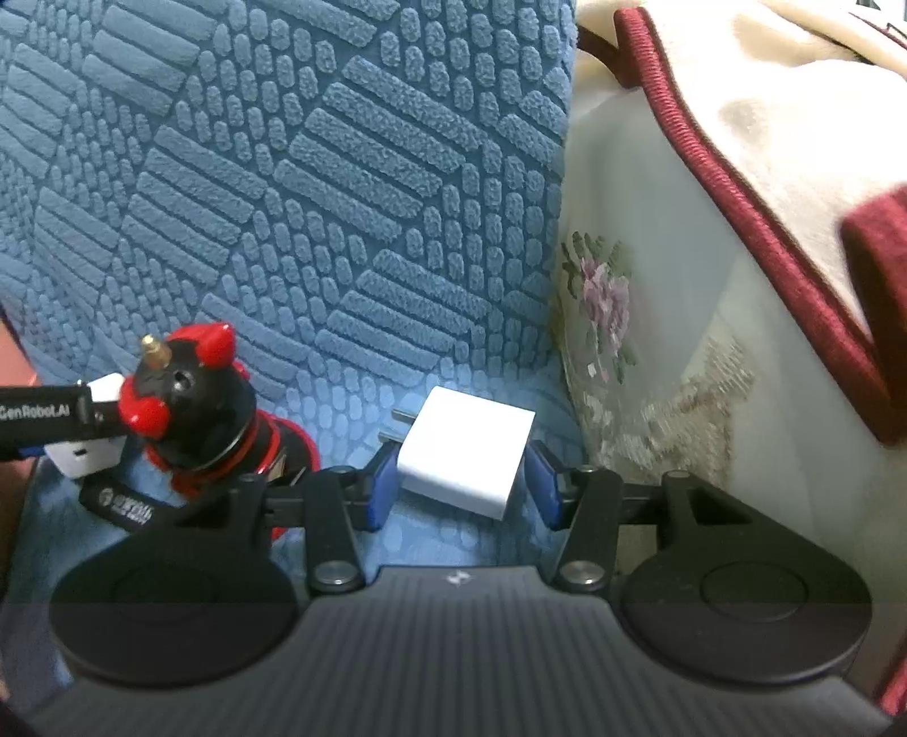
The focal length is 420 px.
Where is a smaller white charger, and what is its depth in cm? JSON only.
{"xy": [461, 454], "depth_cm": 13.5}
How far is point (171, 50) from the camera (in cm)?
11.9
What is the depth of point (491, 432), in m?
0.141
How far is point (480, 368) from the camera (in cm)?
22.5
